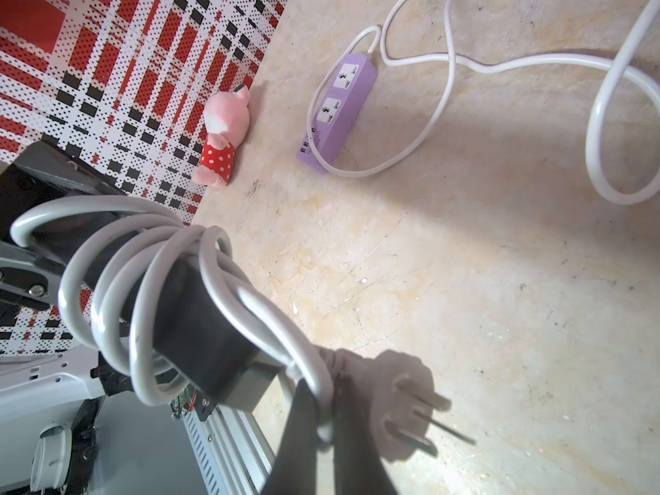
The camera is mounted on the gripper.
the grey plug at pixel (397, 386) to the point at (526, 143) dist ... 27.5 cm
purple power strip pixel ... (336, 107)
